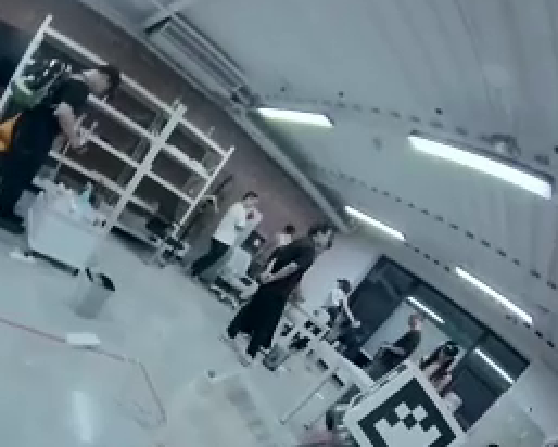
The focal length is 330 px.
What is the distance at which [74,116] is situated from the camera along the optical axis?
6.621 ft

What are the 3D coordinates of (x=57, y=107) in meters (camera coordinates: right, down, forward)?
(-1.389, -0.890, 1.919)

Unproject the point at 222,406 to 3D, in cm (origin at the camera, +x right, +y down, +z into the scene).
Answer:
(-3.8, 15.2, 24.9)

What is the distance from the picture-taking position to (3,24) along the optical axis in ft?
8.97

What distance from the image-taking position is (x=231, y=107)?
504.8cm

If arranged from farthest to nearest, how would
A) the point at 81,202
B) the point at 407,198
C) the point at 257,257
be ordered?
the point at 257,257, the point at 407,198, the point at 81,202

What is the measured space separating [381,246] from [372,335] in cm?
161.8

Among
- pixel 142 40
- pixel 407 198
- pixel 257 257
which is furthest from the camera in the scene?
pixel 257 257

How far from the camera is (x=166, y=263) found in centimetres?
467.5

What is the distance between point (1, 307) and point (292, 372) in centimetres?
371.6

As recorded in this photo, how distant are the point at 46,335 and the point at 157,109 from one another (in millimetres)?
3785

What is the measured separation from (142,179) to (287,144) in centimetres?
247.5

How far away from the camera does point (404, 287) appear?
20.429 feet

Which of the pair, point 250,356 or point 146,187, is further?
point 146,187

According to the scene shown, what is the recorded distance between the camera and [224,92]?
4.81 metres

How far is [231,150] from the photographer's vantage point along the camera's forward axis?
4904 millimetres

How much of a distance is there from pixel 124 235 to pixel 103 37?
2.75m

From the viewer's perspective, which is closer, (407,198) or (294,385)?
(294,385)

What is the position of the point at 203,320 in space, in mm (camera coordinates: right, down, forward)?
(-796, 1055, 3499)

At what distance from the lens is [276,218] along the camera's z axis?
633.5cm

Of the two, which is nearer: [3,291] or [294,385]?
[3,291]

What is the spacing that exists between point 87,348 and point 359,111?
140.35 inches

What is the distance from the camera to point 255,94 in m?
4.87
